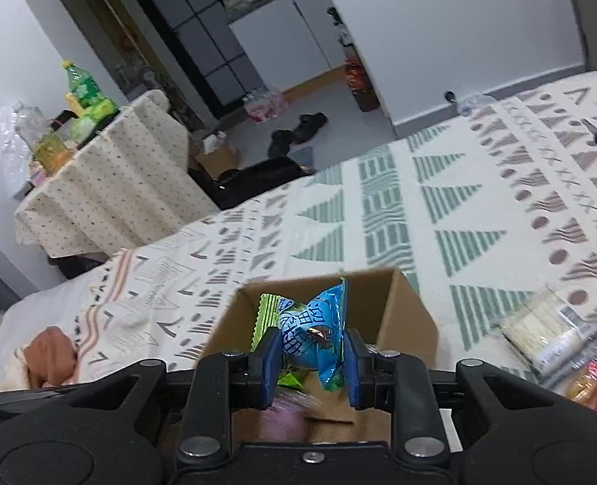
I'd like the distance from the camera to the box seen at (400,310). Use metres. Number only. 0.233
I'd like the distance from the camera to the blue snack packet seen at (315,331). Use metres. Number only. 0.139
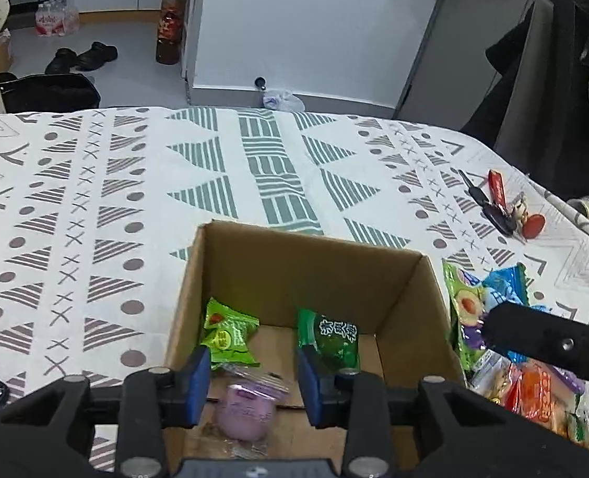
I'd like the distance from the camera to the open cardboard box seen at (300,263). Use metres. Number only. 0.262
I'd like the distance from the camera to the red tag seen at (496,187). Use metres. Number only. 0.547
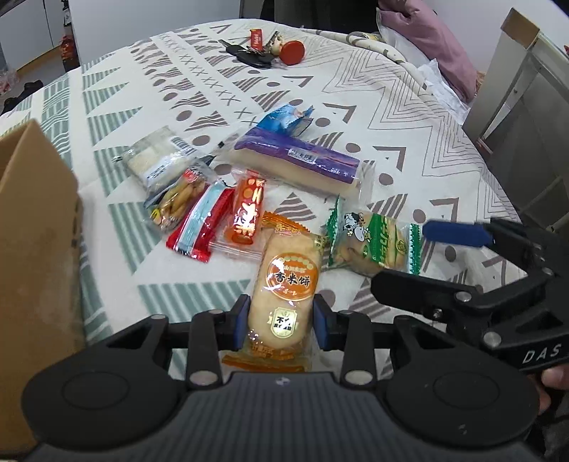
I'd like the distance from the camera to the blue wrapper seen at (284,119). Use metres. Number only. 0.236
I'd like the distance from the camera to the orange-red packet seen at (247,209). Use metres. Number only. 0.174
